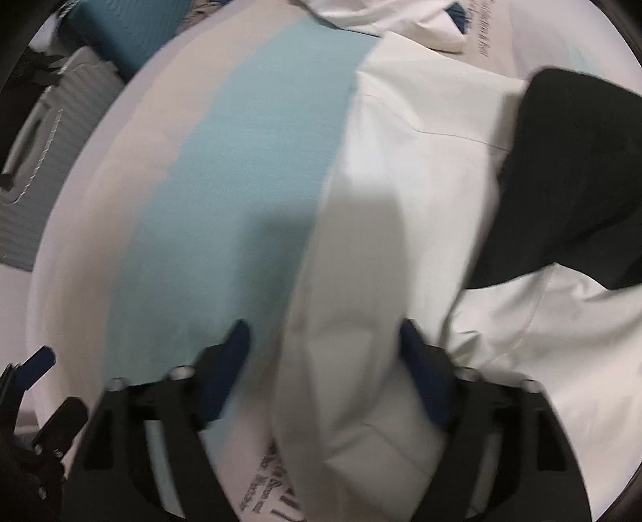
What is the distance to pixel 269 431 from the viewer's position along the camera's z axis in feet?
0.43

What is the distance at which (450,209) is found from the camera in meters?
0.13

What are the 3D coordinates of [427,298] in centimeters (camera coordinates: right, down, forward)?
(5.1, 1.8, 11.7)

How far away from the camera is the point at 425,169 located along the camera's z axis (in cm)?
13.9

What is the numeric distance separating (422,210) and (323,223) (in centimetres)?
6.1

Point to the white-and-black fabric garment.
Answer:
[400, 225]

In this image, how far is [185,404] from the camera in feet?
0.22

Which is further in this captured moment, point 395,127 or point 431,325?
point 395,127

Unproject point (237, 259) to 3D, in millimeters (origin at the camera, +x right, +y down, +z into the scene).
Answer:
(-58, -2, 155)

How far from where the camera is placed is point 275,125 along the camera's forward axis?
6.81 inches

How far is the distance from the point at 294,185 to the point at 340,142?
49mm

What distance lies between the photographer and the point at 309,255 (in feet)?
0.49

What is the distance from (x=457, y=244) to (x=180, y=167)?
0.22 metres

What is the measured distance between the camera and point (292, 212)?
15.9cm

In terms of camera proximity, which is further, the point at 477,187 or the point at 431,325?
the point at 477,187

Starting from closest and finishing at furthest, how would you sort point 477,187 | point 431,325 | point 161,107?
point 431,325
point 477,187
point 161,107

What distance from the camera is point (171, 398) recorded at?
0.07 m

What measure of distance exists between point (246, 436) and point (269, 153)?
8.02 inches
